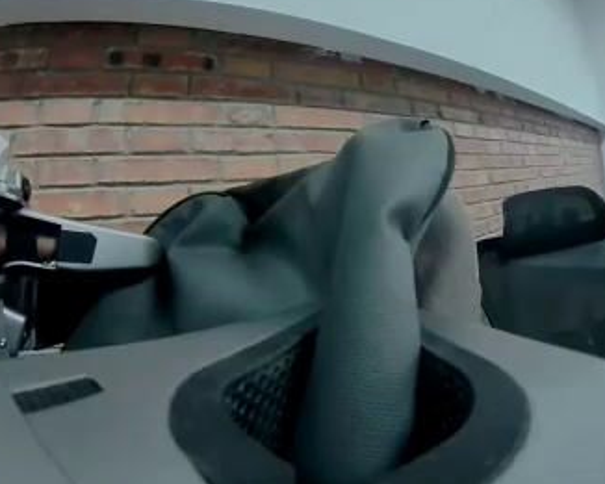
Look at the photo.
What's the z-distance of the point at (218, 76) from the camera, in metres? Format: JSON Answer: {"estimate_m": 0.534}
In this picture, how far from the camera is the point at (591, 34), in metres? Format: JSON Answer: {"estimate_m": 1.179}
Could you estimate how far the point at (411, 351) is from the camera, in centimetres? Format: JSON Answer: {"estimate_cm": 8.4}
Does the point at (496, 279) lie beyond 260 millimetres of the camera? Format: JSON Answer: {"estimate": true}
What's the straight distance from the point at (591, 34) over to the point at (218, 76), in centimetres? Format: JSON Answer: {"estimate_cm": 304.8}
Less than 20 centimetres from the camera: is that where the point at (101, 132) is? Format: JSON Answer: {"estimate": false}
